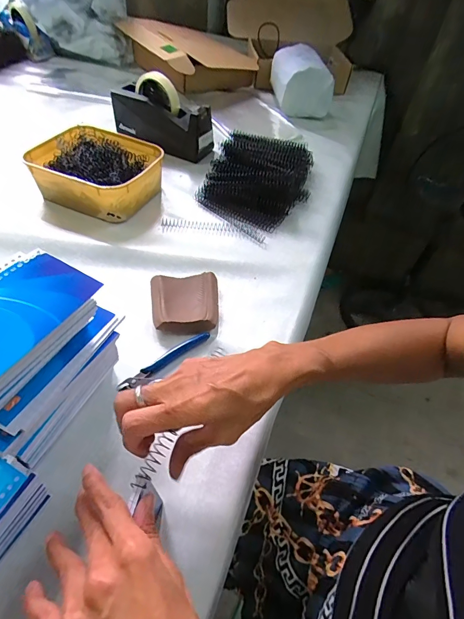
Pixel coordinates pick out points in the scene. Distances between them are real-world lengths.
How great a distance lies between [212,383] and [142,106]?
25.43 inches

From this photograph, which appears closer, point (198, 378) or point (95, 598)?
point (95, 598)

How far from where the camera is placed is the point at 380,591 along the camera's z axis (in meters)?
0.303

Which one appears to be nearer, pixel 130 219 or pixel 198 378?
pixel 198 378

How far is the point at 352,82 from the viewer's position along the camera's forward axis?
1.108 metres

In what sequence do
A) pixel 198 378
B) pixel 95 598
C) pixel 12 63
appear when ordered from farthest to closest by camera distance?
1. pixel 12 63
2. pixel 198 378
3. pixel 95 598

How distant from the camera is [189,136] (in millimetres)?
688

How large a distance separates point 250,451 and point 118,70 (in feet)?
3.698

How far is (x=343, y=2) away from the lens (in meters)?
1.007

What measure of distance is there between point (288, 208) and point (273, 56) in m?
0.678

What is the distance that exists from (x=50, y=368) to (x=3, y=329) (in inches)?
2.49

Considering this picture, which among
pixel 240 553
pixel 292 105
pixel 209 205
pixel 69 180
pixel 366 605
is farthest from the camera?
pixel 292 105

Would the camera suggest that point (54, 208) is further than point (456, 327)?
Yes

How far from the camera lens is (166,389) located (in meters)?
0.259

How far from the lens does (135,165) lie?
62.2 centimetres

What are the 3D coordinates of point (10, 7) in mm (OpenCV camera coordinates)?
(-610, -833, 960)

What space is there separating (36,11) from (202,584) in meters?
1.279

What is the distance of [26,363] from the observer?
0.270 m

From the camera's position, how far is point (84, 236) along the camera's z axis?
53.6 cm

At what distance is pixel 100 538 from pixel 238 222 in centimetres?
48.0

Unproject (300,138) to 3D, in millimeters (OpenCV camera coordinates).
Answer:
(163, -408, 831)

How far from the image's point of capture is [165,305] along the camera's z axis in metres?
0.447

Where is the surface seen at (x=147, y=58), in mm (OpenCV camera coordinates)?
(-223, -664, 921)
